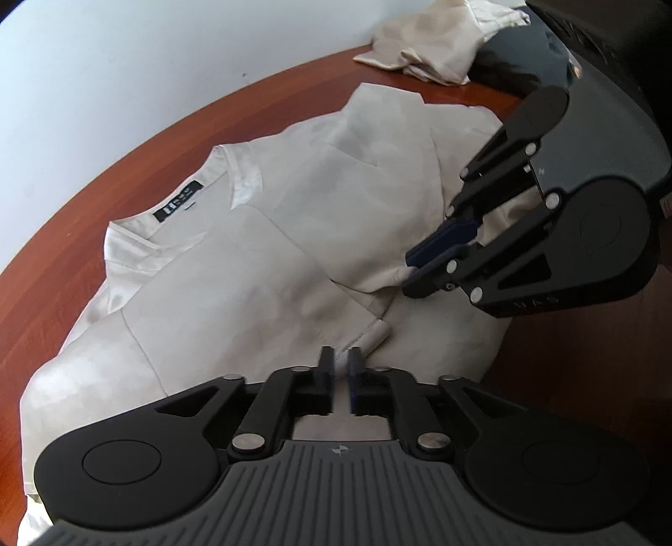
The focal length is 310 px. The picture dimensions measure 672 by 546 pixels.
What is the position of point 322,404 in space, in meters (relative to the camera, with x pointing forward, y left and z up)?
(0.106, 0.007, -0.045)

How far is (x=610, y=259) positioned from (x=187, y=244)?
27.4 cm

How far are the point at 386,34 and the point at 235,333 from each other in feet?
1.89

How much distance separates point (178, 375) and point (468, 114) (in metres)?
0.41

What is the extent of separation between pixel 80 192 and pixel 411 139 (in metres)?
0.43

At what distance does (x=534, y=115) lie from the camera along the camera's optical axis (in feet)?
0.42

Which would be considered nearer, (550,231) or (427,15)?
(550,231)

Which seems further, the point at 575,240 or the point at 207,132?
the point at 207,132

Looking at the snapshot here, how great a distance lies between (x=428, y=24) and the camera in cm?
37.1

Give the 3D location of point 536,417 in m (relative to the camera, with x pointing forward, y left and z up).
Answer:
(0.062, -0.049, -0.035)

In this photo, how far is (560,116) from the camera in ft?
0.36

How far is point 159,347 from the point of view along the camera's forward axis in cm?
18.7

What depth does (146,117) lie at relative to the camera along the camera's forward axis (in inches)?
13.28

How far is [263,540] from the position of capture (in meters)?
0.03

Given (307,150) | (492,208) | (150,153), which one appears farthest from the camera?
(150,153)

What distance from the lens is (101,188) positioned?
308mm

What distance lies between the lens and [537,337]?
0.19 meters

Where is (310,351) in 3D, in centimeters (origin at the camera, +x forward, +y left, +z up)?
(18.6, 2.0, -4.5)

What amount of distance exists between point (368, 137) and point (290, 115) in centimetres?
12.0

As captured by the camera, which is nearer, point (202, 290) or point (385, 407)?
point (385, 407)

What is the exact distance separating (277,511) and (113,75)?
1.528 feet

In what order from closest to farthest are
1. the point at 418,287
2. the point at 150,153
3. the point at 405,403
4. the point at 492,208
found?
the point at 405,403
the point at 492,208
the point at 418,287
the point at 150,153

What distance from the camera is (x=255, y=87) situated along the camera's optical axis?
0.42 meters
